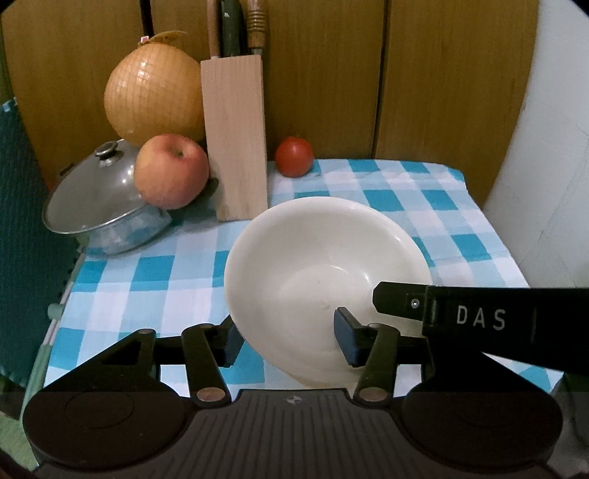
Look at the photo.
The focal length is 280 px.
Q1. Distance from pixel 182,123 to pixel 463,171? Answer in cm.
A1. 57.5 cm.

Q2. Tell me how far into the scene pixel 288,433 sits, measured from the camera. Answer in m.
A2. 0.048 m.

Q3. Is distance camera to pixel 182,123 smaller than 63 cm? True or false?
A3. True.

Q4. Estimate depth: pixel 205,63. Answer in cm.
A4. 25.1 cm.

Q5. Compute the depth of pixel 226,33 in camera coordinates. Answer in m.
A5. 0.245 m.

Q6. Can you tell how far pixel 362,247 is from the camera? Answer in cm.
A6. 17.1 cm.

